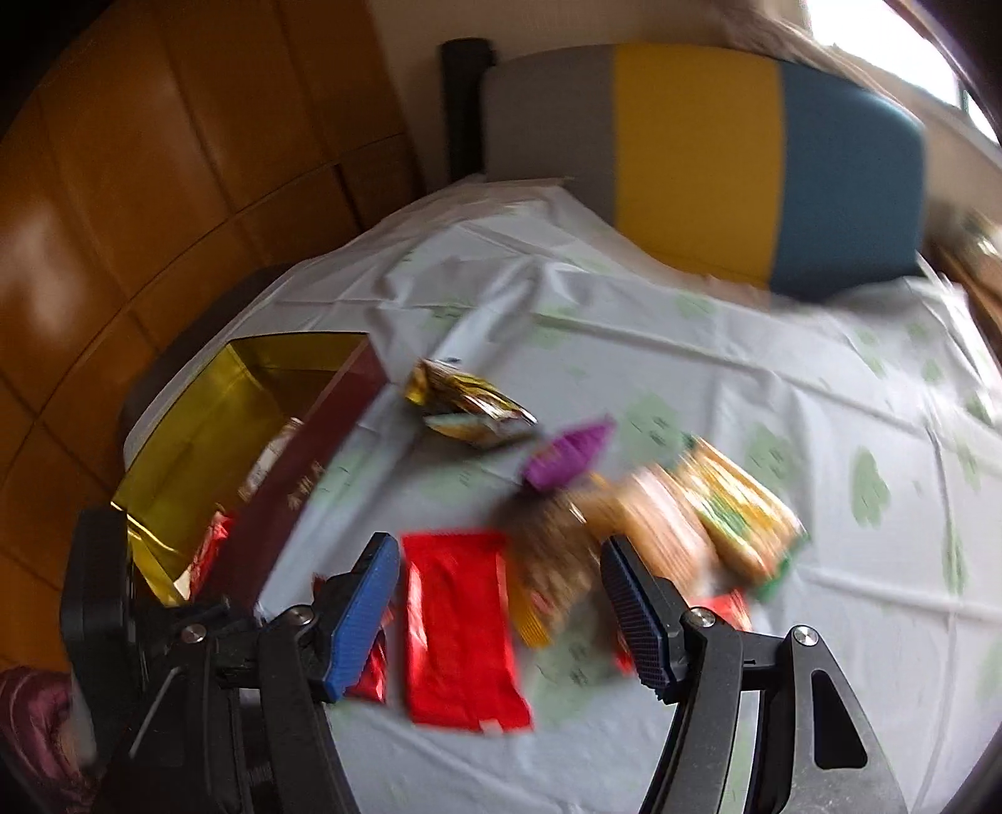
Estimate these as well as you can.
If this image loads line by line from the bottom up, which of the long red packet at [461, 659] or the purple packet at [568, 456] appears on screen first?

The long red packet

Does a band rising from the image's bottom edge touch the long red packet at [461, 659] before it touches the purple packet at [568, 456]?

Yes

